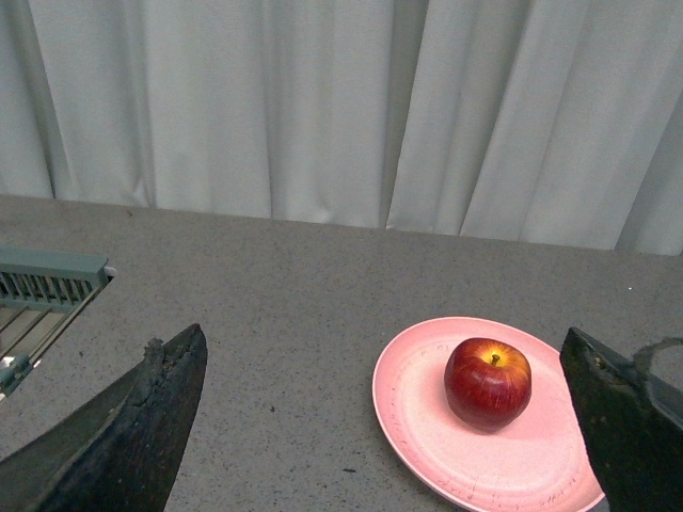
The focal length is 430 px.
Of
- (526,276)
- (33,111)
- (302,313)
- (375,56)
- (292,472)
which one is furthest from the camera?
(33,111)

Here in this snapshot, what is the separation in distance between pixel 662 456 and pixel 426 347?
0.419m

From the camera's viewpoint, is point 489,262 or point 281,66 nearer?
point 281,66

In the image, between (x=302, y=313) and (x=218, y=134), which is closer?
(x=302, y=313)

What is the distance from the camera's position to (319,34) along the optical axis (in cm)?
58.3

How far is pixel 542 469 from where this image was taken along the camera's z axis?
0.374 m

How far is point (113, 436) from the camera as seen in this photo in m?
0.065

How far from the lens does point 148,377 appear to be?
0.077 meters

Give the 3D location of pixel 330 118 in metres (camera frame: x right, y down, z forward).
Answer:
(-0.016, -0.218, 0.643)

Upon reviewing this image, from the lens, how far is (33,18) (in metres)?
0.593

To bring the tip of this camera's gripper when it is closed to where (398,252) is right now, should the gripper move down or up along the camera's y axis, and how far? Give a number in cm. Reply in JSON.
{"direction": "up", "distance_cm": 3.5}

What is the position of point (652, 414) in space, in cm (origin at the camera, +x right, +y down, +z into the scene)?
(5.3, 2.6, 7.2)

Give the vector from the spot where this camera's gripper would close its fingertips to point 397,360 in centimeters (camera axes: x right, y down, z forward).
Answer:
(5.1, 8.6, 35.8)

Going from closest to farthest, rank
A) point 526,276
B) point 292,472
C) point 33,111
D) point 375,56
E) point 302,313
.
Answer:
point 292,472, point 302,313, point 375,56, point 526,276, point 33,111

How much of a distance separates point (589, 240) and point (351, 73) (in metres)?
0.483

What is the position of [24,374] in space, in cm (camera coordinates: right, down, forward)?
(-33.7, 11.9, 44.9)

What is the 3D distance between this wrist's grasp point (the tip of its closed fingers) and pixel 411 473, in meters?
0.318

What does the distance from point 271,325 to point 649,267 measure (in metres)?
0.620

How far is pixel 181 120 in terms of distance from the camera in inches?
26.07

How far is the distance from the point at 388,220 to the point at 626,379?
654 millimetres

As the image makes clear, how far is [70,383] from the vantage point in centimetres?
43.2

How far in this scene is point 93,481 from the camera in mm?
62

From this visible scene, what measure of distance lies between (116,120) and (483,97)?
0.569 m

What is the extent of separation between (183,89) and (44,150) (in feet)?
0.999

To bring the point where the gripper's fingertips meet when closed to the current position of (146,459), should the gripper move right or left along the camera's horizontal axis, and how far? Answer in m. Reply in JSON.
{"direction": "left", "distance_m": 0.045}

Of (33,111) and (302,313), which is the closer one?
(302,313)

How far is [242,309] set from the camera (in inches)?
21.20
